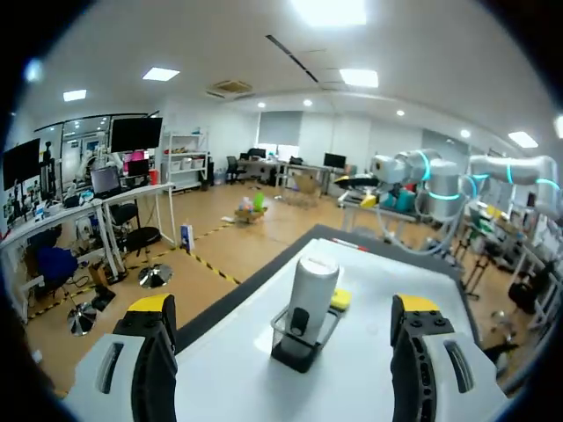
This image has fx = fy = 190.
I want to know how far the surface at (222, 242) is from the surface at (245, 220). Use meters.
0.76

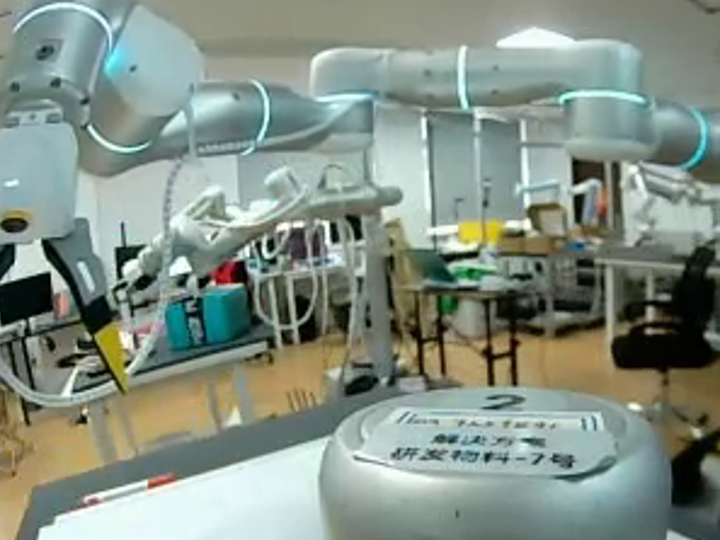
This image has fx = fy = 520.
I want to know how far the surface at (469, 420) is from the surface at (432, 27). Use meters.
4.17

